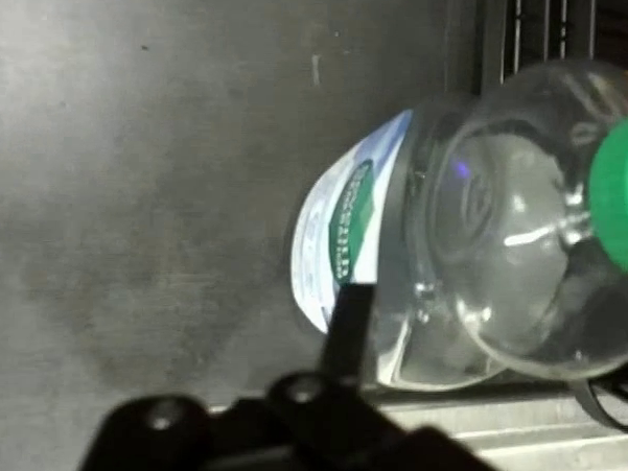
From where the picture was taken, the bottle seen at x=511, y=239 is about 14.2 cm away.
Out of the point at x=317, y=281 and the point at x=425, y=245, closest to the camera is the point at x=425, y=245.
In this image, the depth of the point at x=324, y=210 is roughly 25.9 cm.
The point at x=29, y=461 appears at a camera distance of 29.8 cm.
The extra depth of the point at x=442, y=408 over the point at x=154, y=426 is 21.5 cm.
